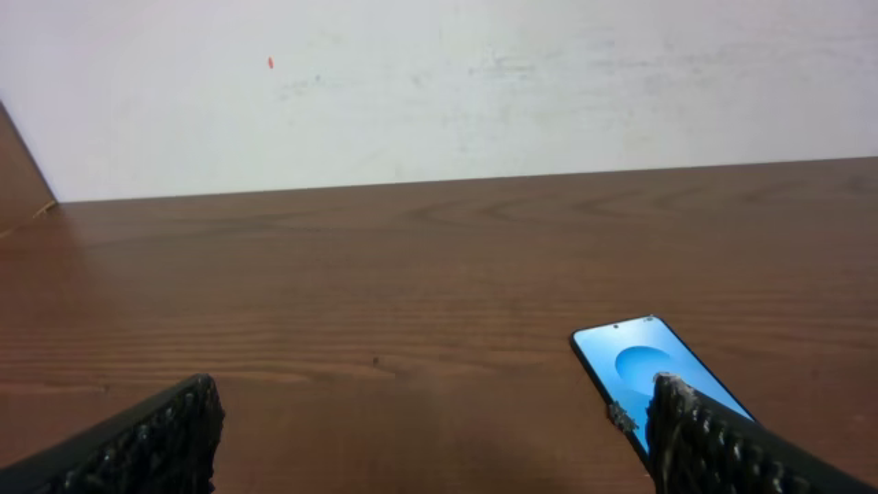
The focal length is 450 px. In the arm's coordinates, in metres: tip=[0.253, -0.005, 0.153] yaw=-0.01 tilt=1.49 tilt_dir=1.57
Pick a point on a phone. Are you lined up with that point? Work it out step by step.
Phone: at (633, 349)
Where the gripper would land if it went straight down: below the picture
Error right in the picture ≈ 0.125 m
Error up in the picture ≈ 0.169 m
Picture right, in the arm's axes = (cos(yaw), sin(yaw)) = (cos(-0.01), sin(-0.01)) = (1.000, -0.010)
Picture up, in the arm's axes = (-sin(yaw), cos(yaw)) = (0.010, 1.000)
Move = error right · picture right + error up · picture up = 0.125 · (1.000, -0.010) + 0.169 · (0.010, 1.000) = (0.127, 0.168) m
Goal = tip + move = (0.253, -0.005) + (0.127, 0.168) = (0.380, 0.163) m
Distance to move = √(0.127² + 0.168²) = 0.211 m
Lined up (within 0.02 m)? 0.211 ≥ 0.02, so no
